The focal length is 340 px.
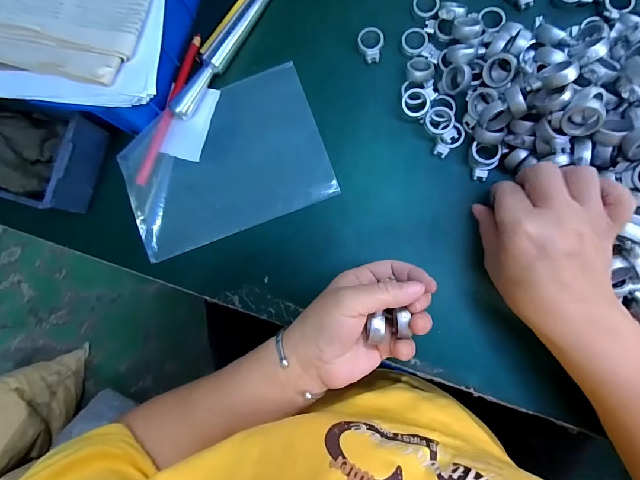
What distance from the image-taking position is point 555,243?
227mm

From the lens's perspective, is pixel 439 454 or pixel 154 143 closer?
pixel 439 454

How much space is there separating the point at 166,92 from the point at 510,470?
0.43 metres

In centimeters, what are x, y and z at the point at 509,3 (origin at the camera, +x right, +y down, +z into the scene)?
(18.7, -23.2, 33.3)

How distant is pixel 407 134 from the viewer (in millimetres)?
327

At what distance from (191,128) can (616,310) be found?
389mm

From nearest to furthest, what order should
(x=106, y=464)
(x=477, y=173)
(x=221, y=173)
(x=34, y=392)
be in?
(x=106, y=464)
(x=477, y=173)
(x=221, y=173)
(x=34, y=392)

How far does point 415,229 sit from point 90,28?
312mm

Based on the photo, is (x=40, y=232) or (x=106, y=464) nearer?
(x=106, y=464)

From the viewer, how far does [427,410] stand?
0.976 feet

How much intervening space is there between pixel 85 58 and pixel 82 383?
1.23 meters

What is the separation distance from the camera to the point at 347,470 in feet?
0.62

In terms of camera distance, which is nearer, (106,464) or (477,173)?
(106,464)

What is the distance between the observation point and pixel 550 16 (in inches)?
13.06

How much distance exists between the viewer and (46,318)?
3.978 ft

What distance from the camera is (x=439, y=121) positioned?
318mm

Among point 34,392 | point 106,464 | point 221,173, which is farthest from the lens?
point 34,392

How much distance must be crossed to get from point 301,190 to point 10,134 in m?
0.27

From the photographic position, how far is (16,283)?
1.24 m

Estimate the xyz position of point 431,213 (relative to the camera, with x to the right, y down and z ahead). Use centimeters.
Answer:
(10.4, -2.5, 31.7)

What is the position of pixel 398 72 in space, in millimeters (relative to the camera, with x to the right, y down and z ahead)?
(78, -166, 335)

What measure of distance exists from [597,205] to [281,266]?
25.0cm

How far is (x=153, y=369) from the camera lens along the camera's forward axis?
114.8 centimetres
